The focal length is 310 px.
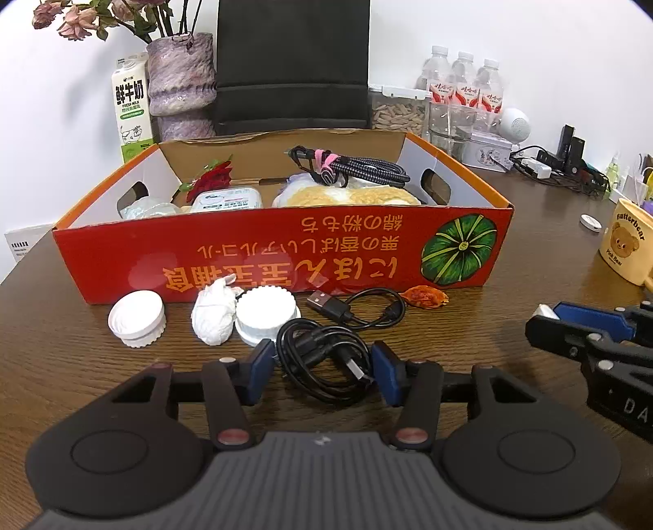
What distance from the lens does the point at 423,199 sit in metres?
0.312

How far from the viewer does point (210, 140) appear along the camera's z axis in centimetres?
33.8

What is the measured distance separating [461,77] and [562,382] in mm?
592

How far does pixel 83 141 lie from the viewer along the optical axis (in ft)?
1.766

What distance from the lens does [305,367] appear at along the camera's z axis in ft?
0.473

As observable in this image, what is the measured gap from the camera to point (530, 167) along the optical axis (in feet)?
1.680

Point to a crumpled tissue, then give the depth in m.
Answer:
(214, 312), 0.170 m

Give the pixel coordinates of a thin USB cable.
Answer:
(334, 309)

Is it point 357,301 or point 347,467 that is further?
point 357,301

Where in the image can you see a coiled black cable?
(318, 359)

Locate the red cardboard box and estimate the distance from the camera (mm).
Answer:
[286, 253], 182 mm

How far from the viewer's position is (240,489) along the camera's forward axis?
0.140ft

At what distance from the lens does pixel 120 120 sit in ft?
1.448

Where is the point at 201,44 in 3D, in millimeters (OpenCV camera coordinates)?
(-213, -397, 386)

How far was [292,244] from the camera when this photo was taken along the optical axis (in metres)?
0.178

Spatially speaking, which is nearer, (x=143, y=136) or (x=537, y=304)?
(x=537, y=304)

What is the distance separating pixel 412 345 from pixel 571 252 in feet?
0.889

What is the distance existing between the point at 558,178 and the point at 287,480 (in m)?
0.766

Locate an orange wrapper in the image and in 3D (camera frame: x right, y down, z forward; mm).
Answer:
(425, 296), at (69, 16, 200)

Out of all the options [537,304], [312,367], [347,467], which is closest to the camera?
[347,467]

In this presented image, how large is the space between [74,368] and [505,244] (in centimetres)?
39.6

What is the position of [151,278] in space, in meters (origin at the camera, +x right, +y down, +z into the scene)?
(-0.117, 0.004, 0.182)
